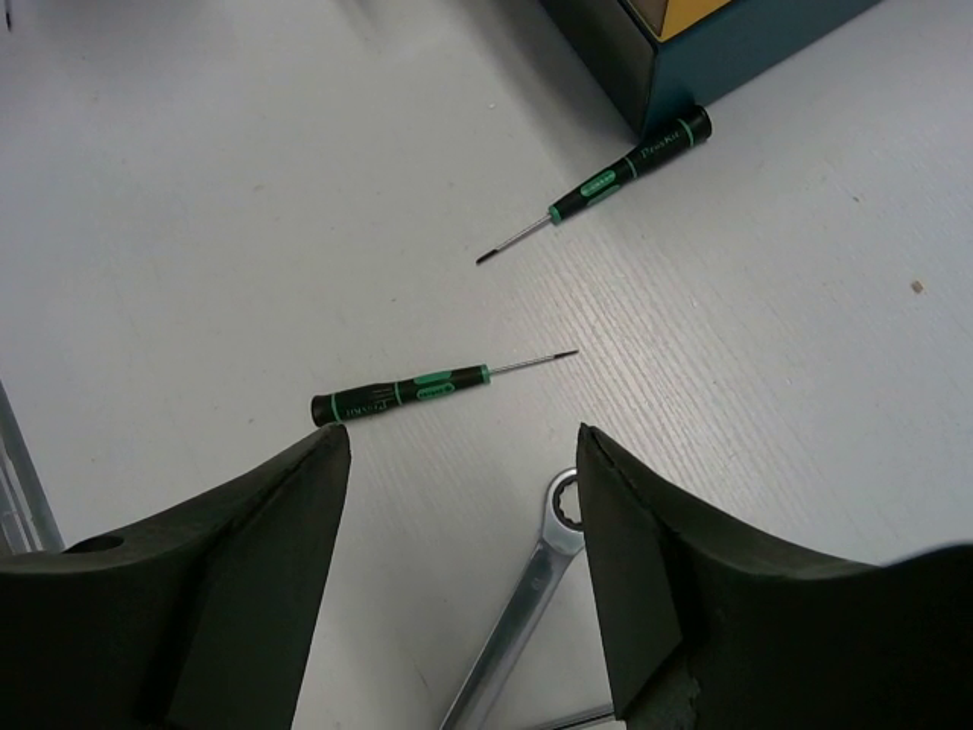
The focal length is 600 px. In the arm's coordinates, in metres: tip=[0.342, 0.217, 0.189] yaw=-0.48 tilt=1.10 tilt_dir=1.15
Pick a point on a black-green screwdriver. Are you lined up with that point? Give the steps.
Black-green screwdriver: pixel (362, 402)
Where the gripper would land if lowered straight down: (514, 472)
Gap right in the image ≈ -0.082 m
Gap up in the image ≈ 0.037 m
Image right, in the arm's axes = (cos(yaw), sin(yaw)) = (cos(-0.48), sin(-0.48)) = (0.887, -0.462)
Image up, in the arm's axes = (-sin(yaw), cos(yaw)) = (0.462, 0.887)
Move = gap right × image right + gap up × image up = -0.082 × (0.887, -0.462) + 0.037 × (0.462, 0.887) = (-0.056, 0.071) m
New position = tip + move = (0.342, 0.217) + (-0.056, 0.071) = (0.286, 0.288) m
Distance to move = √((-0.056)² + 0.071²) = 0.090 m
Lined up (within 0.02 m)? 0.090 ≥ 0.02, so no
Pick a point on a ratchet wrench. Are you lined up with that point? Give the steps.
Ratchet wrench: pixel (563, 539)
Where the gripper would land if lowered straight down: (514, 472)
Gap right in the image ≈ 0.025 m
Gap up in the image ≈ -0.033 m
Image right, in the arm's axes = (cos(yaw), sin(yaw)) = (cos(-0.48), sin(-0.48)) = (0.887, -0.462)
Image up, in the arm's axes = (-sin(yaw), cos(yaw)) = (0.462, 0.887)
Move = gap right × image right + gap up × image up = 0.025 × (0.887, -0.462) + (-0.033) × (0.462, 0.887) = (0.007, -0.041) m
New position = tip + move = (0.342, 0.217) + (0.007, -0.041) = (0.349, 0.176) m
Distance to move = √(0.007² + (-0.041)²) = 0.042 m
Lined up (within 0.02 m)? 0.042 ≥ 0.02, so no
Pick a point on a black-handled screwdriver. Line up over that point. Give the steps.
Black-handled screwdriver: pixel (687, 130)
Where the gripper would land if lowered straight down: (514, 472)
Gap right in the image ≈ 0.097 m
Gap up in the image ≈ 0.184 m
Image right, in the arm's axes = (cos(yaw), sin(yaw)) = (cos(-0.48), sin(-0.48)) = (0.887, -0.462)
Image up, in the arm's axes = (-sin(yaw), cos(yaw)) = (0.462, 0.887)
Move = gap right × image right + gap up × image up = 0.097 × (0.887, -0.462) + 0.184 × (0.462, 0.887) = (0.171, 0.118) m
New position = tip + move = (0.342, 0.217) + (0.171, 0.118) = (0.513, 0.335) m
Distance to move = √(0.171² + 0.118²) = 0.208 m
Lined up to begin with (within 0.02 m)? 0.208 ≥ 0.02, so no
